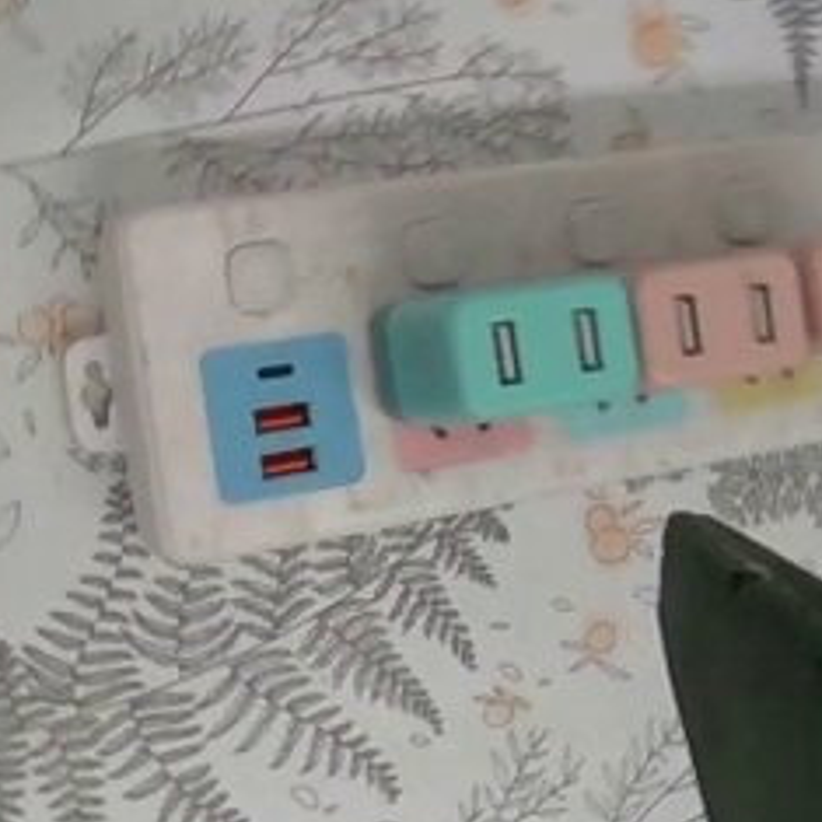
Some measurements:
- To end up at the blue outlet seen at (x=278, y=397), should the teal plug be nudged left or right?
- left
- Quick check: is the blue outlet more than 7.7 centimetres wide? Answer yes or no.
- no
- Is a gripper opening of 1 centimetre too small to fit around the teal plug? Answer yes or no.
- yes
